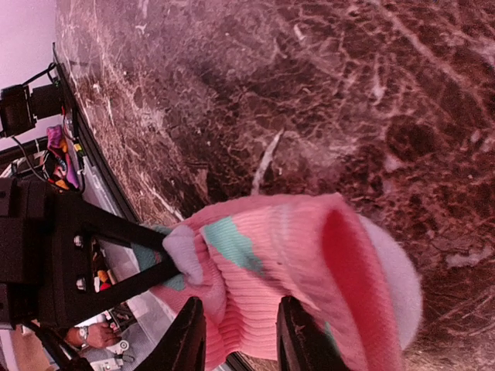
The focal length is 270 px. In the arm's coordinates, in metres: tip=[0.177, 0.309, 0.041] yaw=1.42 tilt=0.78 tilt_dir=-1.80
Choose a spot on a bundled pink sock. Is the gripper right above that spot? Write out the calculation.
Bundled pink sock: pixel (250, 251)
Going straight down, the gripper lands at: (241, 319)
Offset right in the picture: about -0.008 m (measured parallel to the ground, though from here the point appears right of the landing spot)
Offset up in the picture: about 0.022 m
Picture right, in the arm's axes = (cos(yaw), sin(yaw)) = (cos(1.42), sin(1.42)) = (0.150, 0.989)
Picture up, in the arm's axes = (-sin(yaw), cos(yaw)) = (-0.989, 0.150)
Move = offset right * picture right + offset up * picture up = -0.008 * (0.150, 0.989) + 0.022 * (-0.989, 0.150) = (-0.023, -0.005) m
Goal = tip + move = (0.177, 0.309) + (-0.023, -0.005) = (0.154, 0.304) m
Distance to move = sqrt((-0.023)^2 + (-0.005)^2) = 0.024 m
Lined up (within 0.02 m)? 0.024 >= 0.02, so no
